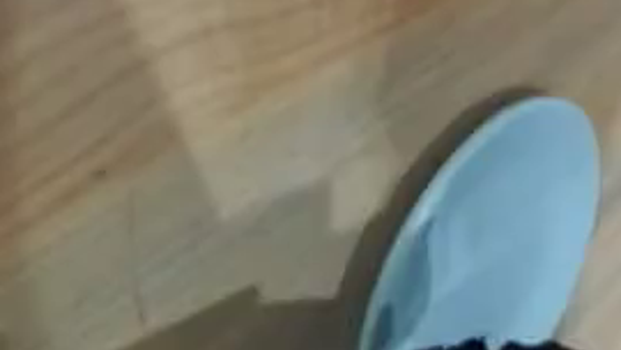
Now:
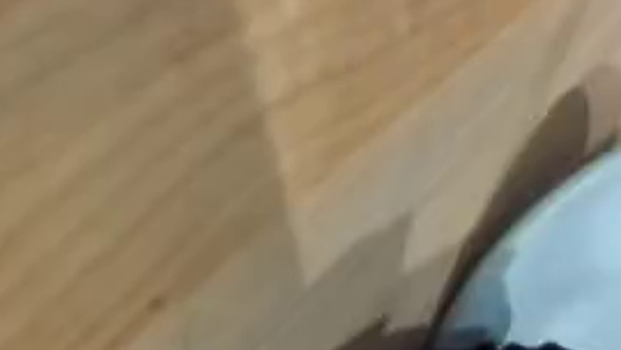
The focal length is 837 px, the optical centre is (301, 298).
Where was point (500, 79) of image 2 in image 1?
[422, 61]
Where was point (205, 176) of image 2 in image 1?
[130, 80]
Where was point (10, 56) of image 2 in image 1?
out of view
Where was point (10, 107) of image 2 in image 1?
out of view
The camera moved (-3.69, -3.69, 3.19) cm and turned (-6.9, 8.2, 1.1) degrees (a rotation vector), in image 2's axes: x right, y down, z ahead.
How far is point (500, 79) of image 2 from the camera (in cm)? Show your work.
Match in image 1: (422, 61)
Lens distortion: small
Without the rotation = (422, 61) rotated by (6.9, -8.2, -1.1) degrees = (298, -51)
Disparity in x = 298 - 500 = -202 px
Pixels from centre = 298 - 301 = -3 px
Depth = (focal length * move right - pixels from centre * move ahead) / disparity = (837 * (-3.69) - (-3) * 3.19) / (-202) = (-3088.53 - (-9.57)) / (-202) = -3078.96 / (-202) = 15.2 cm
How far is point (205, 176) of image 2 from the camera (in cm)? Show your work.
Match in image 1: (130, 80)
Lens distortion: small
Without the rotation = (130, 80) rotated by (6.9, -8.2, -1.1) degrees = (-15, -39)
Disparity in x = -15 - 205 = -220 px
Pixels from centre = -15 - 301 = -316 px
Depth = (focal length * move right - pixels from centre * move ahead) / disparity = (837 * (-3.69) - (-316) * 3.19) / (-220) = (-3088.53 - (-1008.04)) / (-220) = -2080.49 / (-220) = 9.5 cm
